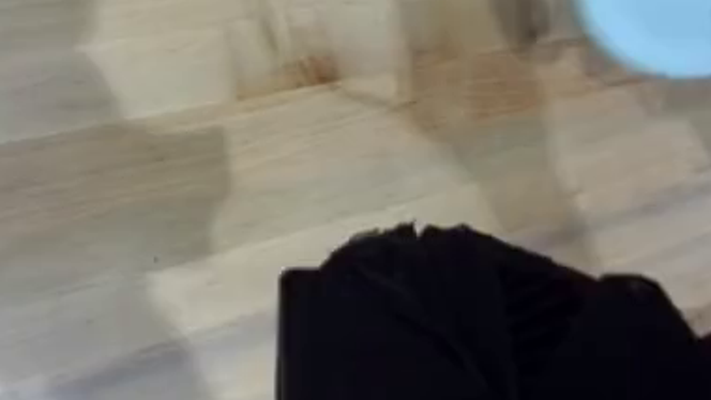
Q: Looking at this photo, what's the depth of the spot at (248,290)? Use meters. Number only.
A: 0.435
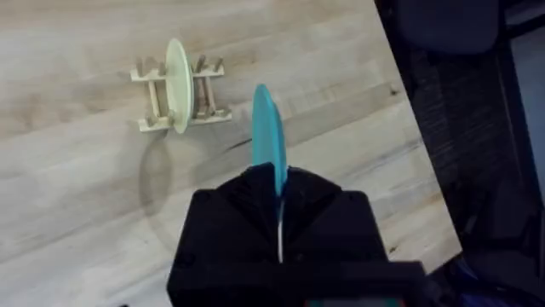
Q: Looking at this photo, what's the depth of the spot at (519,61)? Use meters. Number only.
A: 1.946
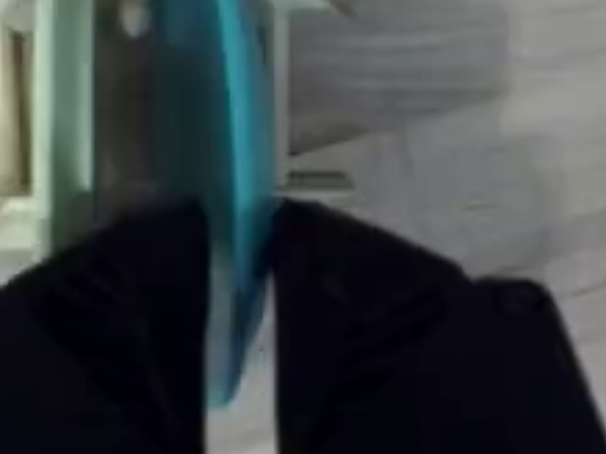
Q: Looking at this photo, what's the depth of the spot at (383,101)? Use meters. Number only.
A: 0.304
